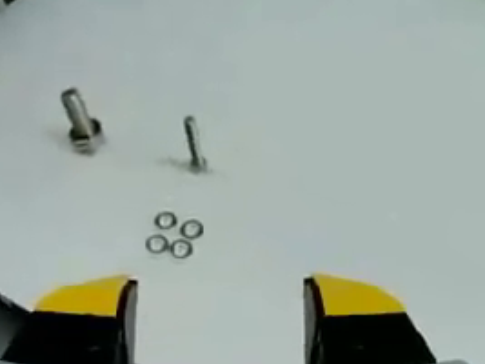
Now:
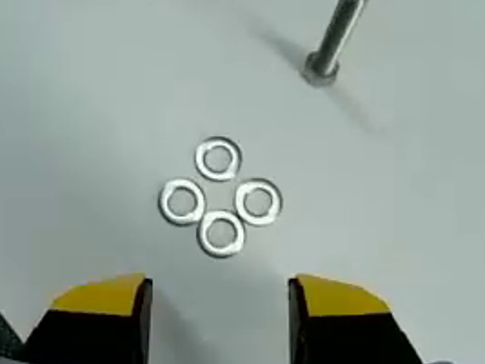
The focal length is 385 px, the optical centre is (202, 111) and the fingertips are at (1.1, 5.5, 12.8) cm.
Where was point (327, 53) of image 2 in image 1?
[196, 157]
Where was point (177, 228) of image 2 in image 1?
[158, 254]
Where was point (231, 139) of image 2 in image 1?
[169, 210]
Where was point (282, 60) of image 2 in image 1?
[177, 169]
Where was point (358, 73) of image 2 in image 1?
[218, 159]
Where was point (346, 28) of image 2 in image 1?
[196, 142]
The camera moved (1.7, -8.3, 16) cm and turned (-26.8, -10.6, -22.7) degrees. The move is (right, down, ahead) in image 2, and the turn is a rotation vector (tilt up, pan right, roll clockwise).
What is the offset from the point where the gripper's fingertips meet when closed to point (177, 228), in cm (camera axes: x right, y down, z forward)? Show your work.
Match in image 1: (158, 254)
Lens distortion: small
Corrected for the turn = (158, 254) rotated by (26.8, 10.6, 22.7) degrees = (215, 59)
Disparity in y = 59 - 228 = -169 px
Pixels from centre = 59 - 111 = -52 px
Depth = (focal length * move down - pixels from centre * move ahead) / disparity = (385 * (-8.3) - (-52) * 16) / (-169) = (-3195.5 - (-832)) / (-169) = -2363.5 / (-169) = 14.0 cm
Right of the camera ≈ -1.0 cm
Down from the camera ≈ 4.4 cm
From the fingertips = (right, down, depth) - fingertips = (-1.0, 4.4, 14.0) - (1.1, 5.5, 12.8) = (-2.1, -1.1, 1.2) cm
Between the fingers? maybe
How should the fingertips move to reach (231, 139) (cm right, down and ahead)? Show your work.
Match in image 1: (169, 210)
Lens distortion: small
Corrected for the turn = (169, 210) rotated by (26.8, 10.6, 22.7) degrees = (240, 25)
Disparity in y = 25 - 139 = -114 px
Pixels from centre = 25 - 111 = -86 px
Depth = (focal length * move down - pixels from centre * move ahead) / disparity = (385 * (-8.3) - (-86) * 16) / (-114) = (-3195.5 - (-1376)) / (-114) = -1819.5 / (-114) = 16.0 cm
Right of the camera = (x - centre x) * depth / focal length = (231 - 202) * 16.0 / 385 = 1.2 cm
Down from the camera = (y - centre y) * depth / focal length = (139 - 111) * 16.0 / 385 = 1.2 cm
From the fingertips = (right, down, depth) - fingertips = (1.2, 1.2, 16.0) - (1.1, 5.5, 12.8) = (0.1, -4.3, 3.2) cm
Between the fingers? no
